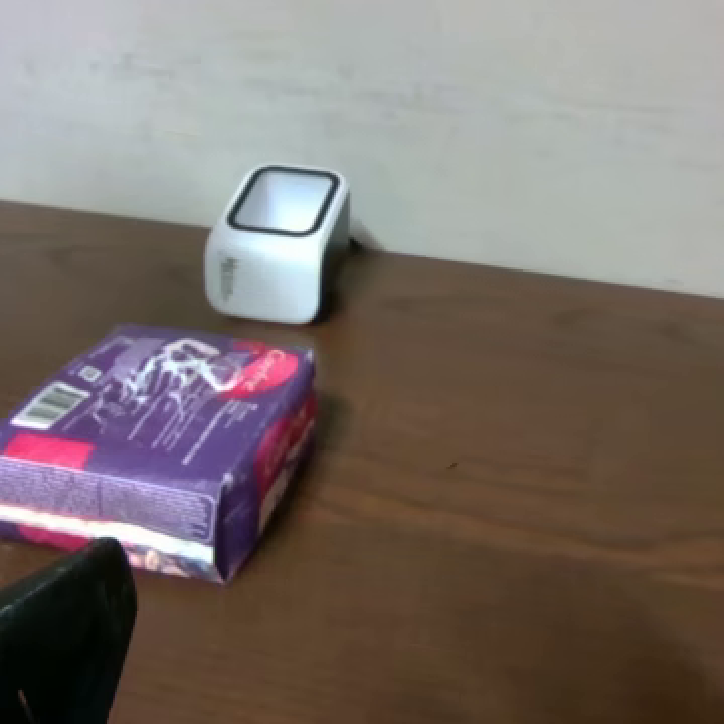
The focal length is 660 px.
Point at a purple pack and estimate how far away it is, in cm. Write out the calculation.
Pixel: (143, 455)
Edge pixels: (4, 420), (291, 471)
Apparent span = sqrt((291 - 4)**2 + (471 - 420)**2) = 291 px
Real span ~ 12.4 cm
Distance = focal length * real span / apparent span = 660 * 12.4 / 291 = 28.1 cm
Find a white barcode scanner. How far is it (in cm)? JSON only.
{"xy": [278, 240], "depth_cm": 45.9}
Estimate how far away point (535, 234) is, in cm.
57.8
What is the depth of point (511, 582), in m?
0.294
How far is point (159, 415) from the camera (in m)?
0.289
